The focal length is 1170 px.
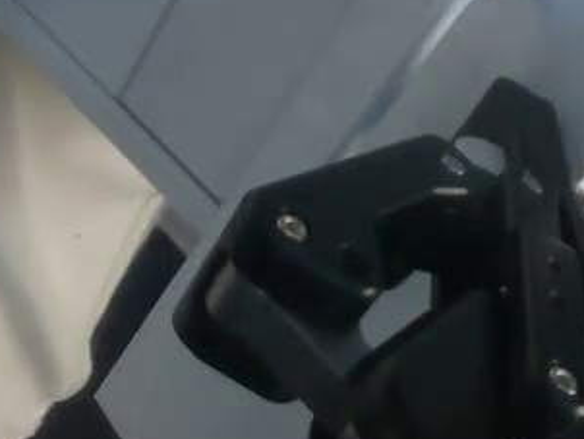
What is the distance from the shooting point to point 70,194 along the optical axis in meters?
0.75

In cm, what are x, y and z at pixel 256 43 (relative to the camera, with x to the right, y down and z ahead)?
(-1.4, -6.9, 46.8)

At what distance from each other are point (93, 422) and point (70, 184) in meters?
0.47

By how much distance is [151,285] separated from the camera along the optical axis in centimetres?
101.0

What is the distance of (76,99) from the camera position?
525mm

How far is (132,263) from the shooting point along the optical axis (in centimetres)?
93.3

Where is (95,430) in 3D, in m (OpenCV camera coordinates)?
(-0.195, 0.209, 1.166)

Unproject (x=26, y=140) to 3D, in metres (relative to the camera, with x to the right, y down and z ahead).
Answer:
(-0.148, -0.044, 0.671)

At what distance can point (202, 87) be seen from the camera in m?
0.49

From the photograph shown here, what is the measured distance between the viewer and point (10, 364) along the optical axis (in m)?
0.90

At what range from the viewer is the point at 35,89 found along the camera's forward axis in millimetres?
641

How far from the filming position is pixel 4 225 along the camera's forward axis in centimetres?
72.7

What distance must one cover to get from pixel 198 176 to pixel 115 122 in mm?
47

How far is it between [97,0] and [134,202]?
33.6 centimetres

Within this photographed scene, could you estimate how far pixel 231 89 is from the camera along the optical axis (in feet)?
1.57
